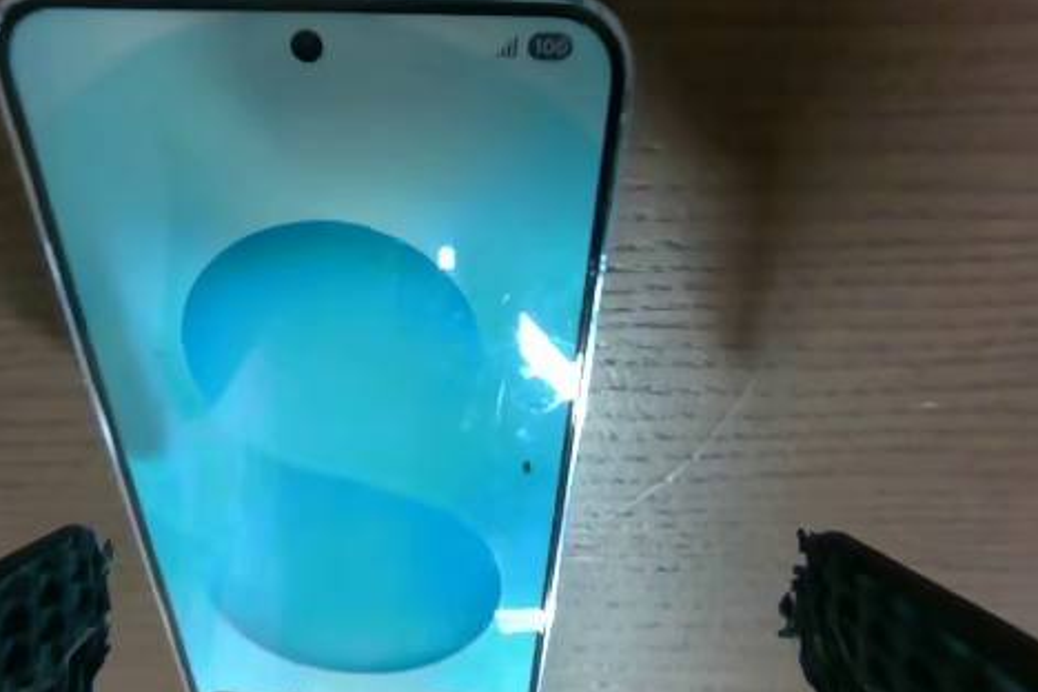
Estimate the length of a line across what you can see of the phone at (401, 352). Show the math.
True size ≈ 6.9 cm
Edges: (76, 348), (588, 355)
Size in pixels = √((588 - 76)² + (355 - 348)²) = 512 px
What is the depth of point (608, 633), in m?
0.142
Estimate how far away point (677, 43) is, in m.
0.082
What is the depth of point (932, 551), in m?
0.130
